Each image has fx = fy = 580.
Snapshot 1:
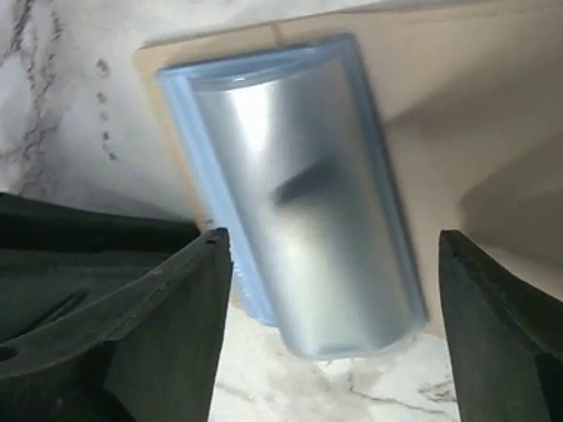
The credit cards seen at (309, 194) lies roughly 1.9 cm from the fingertips.
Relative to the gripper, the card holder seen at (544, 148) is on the right.
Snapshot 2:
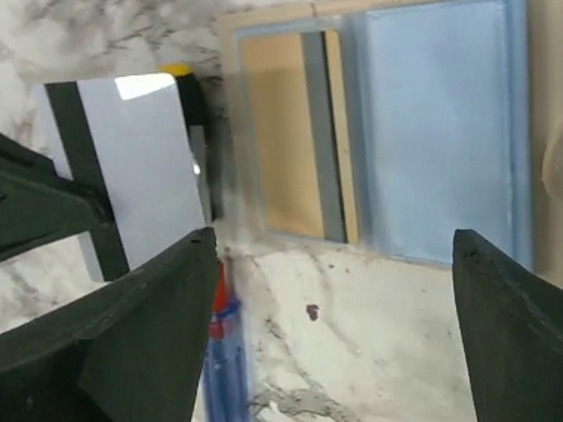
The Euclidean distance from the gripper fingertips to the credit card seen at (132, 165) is 10.8 cm.
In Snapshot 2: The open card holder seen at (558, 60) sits 9.2 cm from the gripper's fingertips.
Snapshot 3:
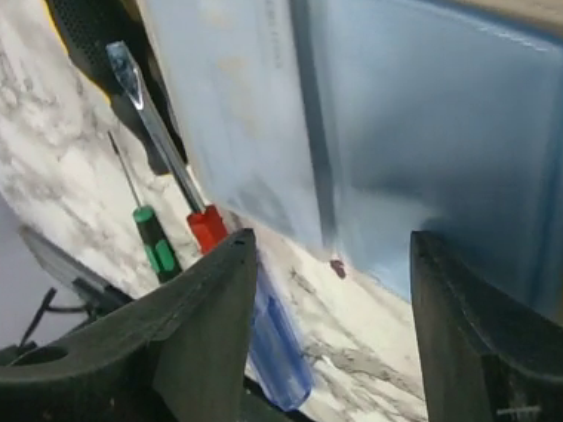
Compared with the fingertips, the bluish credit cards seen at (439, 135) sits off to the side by 2.3 cm to the right.
